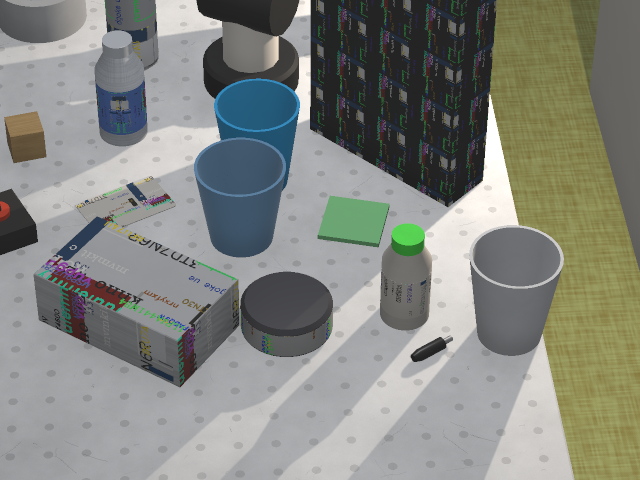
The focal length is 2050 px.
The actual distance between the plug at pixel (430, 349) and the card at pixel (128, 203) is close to 1 foot.
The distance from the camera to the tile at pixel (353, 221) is 7 feet.
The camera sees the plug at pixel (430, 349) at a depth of 6 feet.
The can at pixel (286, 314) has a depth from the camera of 6 feet.
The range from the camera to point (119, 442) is 6 feet.
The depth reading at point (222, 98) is 7 feet.
